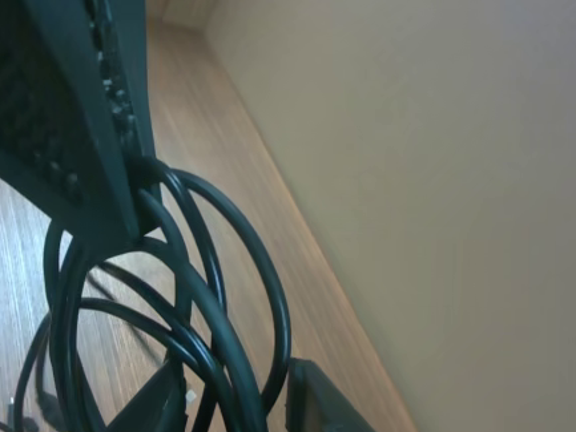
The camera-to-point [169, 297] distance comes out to 54 centimeters.
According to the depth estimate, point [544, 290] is 52 centimeters from the camera.
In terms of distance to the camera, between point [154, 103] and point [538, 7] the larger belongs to point [154, 103].
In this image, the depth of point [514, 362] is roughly 55 centimeters.
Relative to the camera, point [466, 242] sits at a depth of 59 centimeters.
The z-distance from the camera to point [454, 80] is 60 centimeters.
